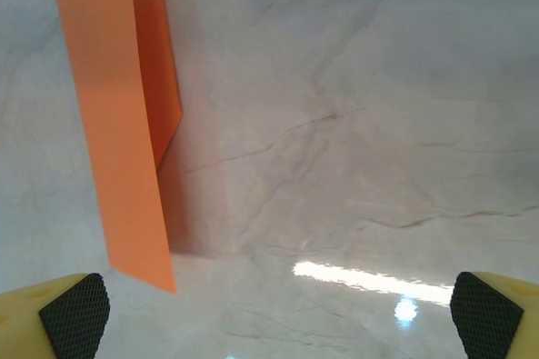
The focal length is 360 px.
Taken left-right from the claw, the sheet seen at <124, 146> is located 4 inches left.
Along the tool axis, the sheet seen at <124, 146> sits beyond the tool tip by 5 inches.
